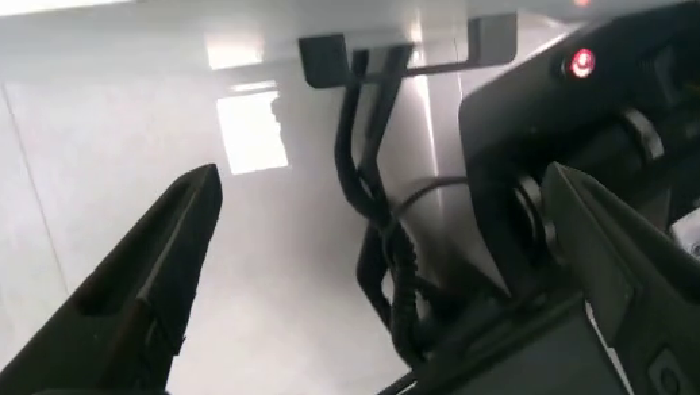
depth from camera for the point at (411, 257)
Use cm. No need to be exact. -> Approx. 44 cm
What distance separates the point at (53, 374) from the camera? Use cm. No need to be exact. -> Approx. 7 cm
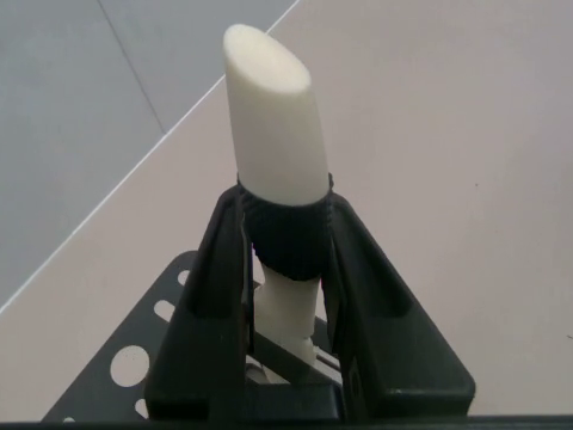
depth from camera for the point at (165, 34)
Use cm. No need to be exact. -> Approx. 56 cm
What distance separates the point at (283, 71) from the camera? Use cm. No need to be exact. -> Approx. 8 cm
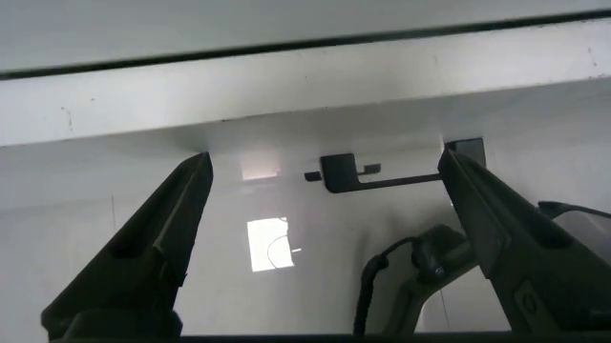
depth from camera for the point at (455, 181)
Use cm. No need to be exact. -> Approx. 11 cm
